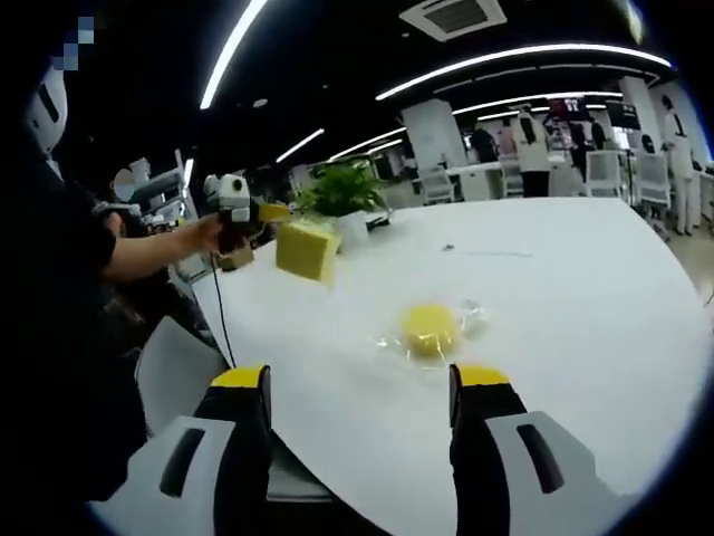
<question>From this vantage point, how far off is the square yellow silicone block at x=307, y=249? A rough figure will do.</question>
<answer>33 cm</answer>
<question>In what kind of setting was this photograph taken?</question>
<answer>An indoor office or workshop space</answer>
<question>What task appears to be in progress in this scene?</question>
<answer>Handling objects with grippers</answer>
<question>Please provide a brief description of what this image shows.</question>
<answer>A wide-angle view between two gripper jaws shows a white table holding a yellow item with clear plastic, a yellow block and a green plant, while a person on the left holds a handheld device.</answer>
<question>How far off is the grey chair at x=179, y=370 from whoever took this picture? A rough figure will do.</question>
<answer>31 cm</answer>
